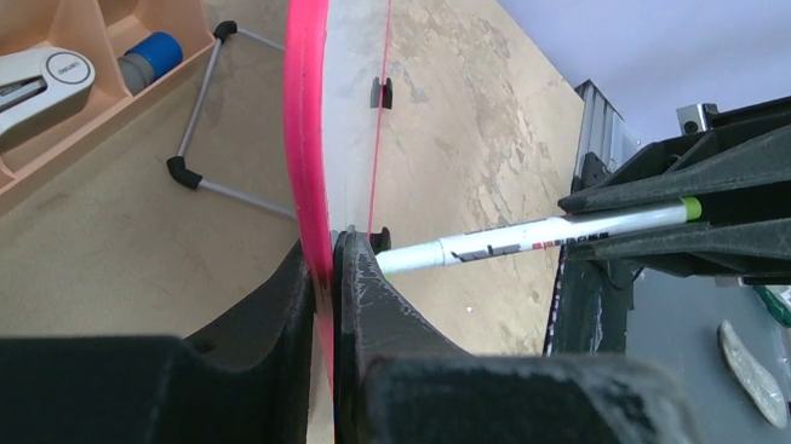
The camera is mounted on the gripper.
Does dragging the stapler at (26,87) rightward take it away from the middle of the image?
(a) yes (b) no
b
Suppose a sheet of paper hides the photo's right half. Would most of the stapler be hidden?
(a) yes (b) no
b
